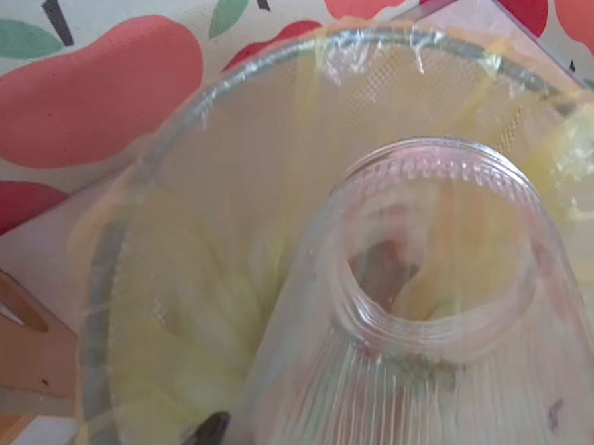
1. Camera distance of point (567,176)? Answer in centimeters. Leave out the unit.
18.7
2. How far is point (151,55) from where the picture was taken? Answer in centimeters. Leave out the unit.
46.2
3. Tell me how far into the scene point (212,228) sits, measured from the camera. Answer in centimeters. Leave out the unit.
24.1
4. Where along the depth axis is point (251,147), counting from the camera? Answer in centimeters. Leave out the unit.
23.7
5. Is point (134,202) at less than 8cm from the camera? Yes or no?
No.
